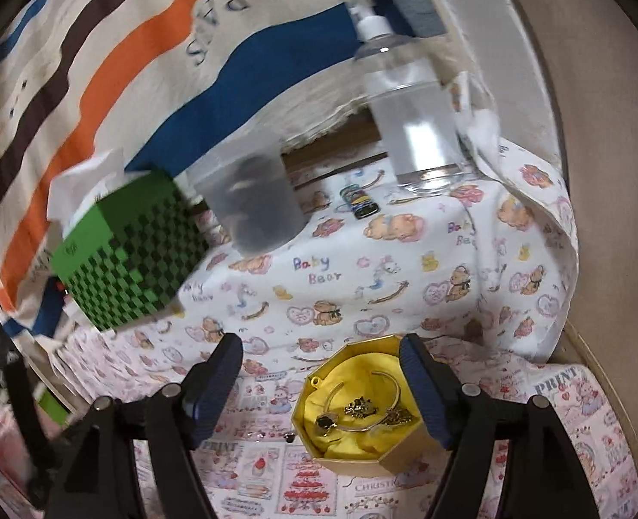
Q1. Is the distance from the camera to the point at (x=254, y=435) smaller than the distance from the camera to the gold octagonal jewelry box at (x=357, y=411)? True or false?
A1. False

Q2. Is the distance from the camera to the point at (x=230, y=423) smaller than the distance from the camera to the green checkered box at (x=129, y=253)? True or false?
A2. False

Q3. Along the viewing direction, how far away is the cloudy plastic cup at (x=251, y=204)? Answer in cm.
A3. Looks like 21.9 cm.

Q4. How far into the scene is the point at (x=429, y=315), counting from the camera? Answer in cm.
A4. That's 23.0 cm.

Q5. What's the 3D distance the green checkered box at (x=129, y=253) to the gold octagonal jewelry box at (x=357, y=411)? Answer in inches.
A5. Best guess: 9.9 in.

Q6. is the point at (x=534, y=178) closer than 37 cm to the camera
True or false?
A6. True

